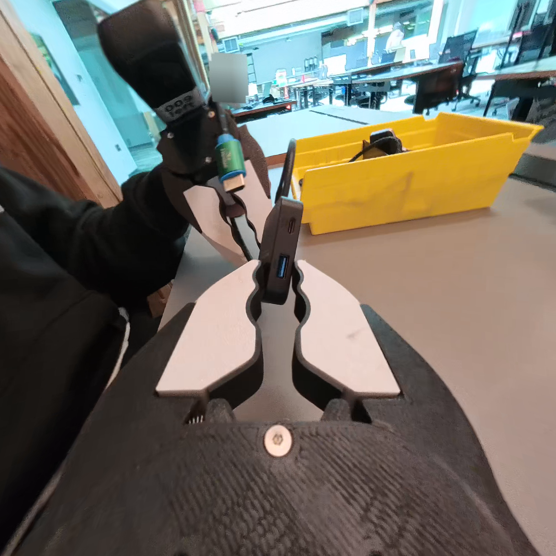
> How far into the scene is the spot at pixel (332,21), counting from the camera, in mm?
It's roughly 4760 mm from the lens.
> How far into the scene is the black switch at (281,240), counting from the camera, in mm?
It's roughly 126 mm from the lens.
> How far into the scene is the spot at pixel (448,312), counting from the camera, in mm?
It's roughly 222 mm from the lens.
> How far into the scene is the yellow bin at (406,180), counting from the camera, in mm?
It's roughly 311 mm from the lens.
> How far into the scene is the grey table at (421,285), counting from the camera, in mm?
It's roughly 253 mm from the lens.
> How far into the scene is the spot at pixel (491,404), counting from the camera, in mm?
It's roughly 161 mm from the lens.
